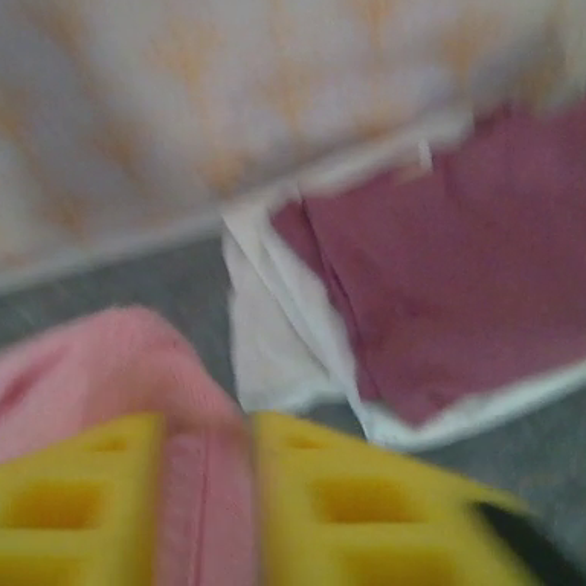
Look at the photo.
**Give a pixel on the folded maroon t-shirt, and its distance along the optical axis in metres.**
x=490, y=251, 0.404 metres

